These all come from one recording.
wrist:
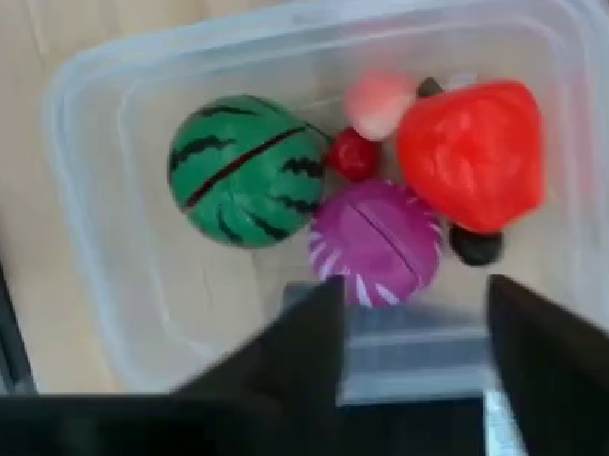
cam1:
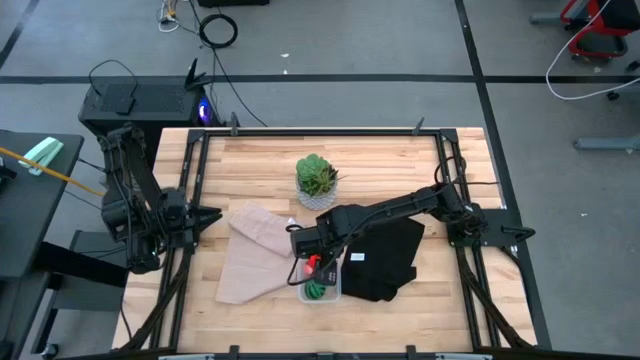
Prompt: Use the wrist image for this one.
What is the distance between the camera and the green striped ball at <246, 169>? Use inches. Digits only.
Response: 6.5

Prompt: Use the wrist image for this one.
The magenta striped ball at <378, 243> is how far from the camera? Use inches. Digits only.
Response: 6.9

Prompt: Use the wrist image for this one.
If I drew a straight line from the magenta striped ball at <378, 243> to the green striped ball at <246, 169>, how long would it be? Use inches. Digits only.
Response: 2.1

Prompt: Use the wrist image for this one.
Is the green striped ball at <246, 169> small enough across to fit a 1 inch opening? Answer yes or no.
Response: no

